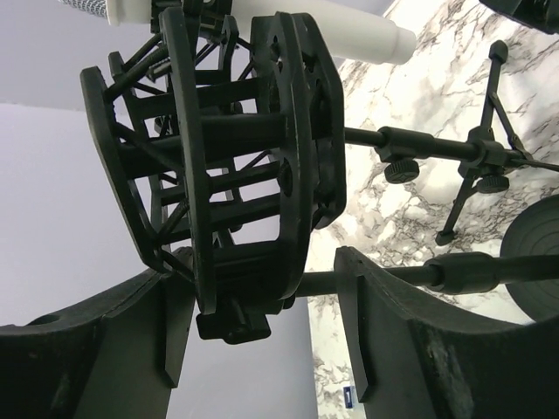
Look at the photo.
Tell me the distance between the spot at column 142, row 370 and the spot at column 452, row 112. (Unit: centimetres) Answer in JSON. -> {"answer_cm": 38.1}
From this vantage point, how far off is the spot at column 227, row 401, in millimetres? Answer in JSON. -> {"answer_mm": 591}
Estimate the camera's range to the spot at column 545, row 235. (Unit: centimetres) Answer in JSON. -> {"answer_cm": 26.0}
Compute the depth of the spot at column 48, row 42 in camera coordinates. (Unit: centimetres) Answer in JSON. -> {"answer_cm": 48.7}
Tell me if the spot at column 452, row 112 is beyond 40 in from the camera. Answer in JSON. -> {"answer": false}
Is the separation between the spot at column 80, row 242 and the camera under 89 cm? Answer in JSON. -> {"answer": true}
